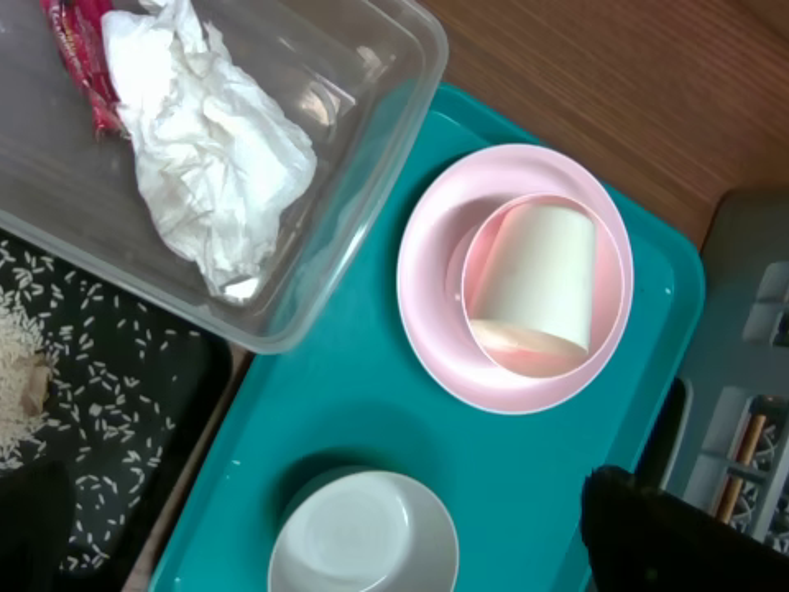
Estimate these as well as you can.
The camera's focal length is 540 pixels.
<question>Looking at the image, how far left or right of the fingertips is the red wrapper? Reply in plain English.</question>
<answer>Maybe 0.128 m left.</answer>
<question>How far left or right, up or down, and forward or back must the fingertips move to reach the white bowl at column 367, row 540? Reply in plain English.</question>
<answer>0.026 m right, 0.240 m down and 0.186 m forward from the fingertips.</answer>
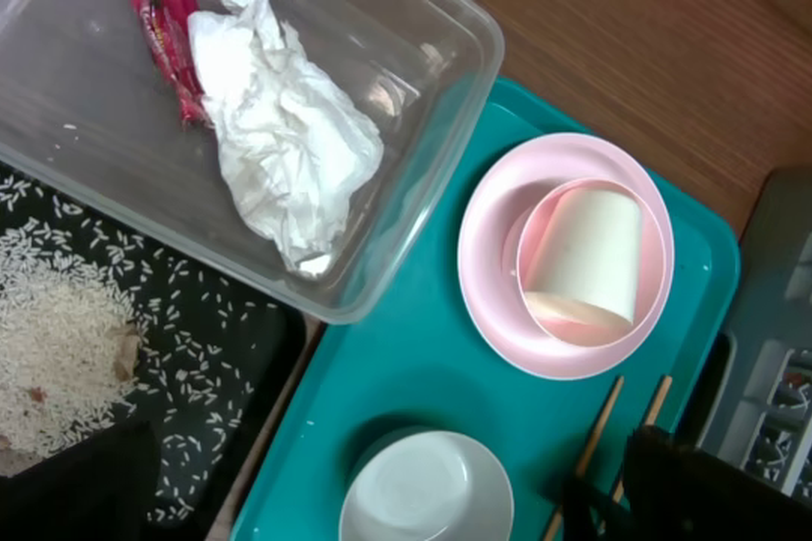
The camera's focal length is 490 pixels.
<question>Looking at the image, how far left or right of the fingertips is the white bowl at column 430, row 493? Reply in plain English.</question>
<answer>Maybe 0.028 m right.</answer>
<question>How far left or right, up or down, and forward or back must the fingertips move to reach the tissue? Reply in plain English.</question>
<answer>0.057 m left, 0.012 m up and 0.230 m forward from the fingertips.</answer>
